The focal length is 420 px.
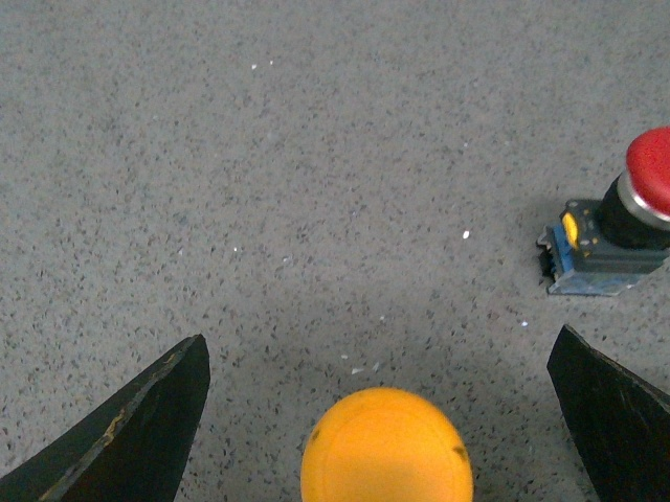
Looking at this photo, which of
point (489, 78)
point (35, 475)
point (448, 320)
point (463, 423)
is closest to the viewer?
point (35, 475)

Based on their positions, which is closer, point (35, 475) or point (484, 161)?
point (35, 475)

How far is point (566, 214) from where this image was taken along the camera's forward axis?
0.170 metres

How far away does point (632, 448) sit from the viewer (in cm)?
7.5

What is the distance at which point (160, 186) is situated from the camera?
220 millimetres

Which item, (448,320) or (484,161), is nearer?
(448,320)

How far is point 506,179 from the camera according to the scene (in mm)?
226

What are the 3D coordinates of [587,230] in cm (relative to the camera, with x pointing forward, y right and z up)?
(16.4, 10.0, 1.1)

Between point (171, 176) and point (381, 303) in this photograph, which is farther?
point (171, 176)

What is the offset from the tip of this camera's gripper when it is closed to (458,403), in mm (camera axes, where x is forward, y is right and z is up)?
(67, 41, -38)

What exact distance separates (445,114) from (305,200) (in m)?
0.105

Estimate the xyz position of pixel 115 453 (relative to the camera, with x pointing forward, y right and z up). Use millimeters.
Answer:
(65, -34, -31)

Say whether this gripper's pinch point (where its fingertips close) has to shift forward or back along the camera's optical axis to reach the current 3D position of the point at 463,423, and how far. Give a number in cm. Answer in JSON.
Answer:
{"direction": "forward", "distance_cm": 6.3}

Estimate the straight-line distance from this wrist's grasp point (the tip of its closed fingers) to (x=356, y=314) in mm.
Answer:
85

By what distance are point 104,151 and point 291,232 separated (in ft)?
0.395

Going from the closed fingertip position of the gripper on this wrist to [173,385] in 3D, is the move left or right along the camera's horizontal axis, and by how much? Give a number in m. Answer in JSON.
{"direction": "left", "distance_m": 0.040}

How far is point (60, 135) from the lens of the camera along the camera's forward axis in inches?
9.35

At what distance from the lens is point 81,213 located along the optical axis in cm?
21.1

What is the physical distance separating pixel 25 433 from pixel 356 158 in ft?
0.637

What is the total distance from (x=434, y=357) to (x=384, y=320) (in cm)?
2.6

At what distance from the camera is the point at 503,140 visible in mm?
241

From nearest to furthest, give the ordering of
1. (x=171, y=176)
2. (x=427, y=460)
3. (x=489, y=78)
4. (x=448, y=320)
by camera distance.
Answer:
(x=427, y=460), (x=448, y=320), (x=171, y=176), (x=489, y=78)

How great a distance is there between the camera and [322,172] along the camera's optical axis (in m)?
0.227

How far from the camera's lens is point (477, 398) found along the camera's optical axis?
0.555 ft

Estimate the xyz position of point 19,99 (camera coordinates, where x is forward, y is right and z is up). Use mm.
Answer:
(252, -192, 96)

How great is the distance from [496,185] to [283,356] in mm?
143

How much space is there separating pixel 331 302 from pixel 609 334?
12.4 cm
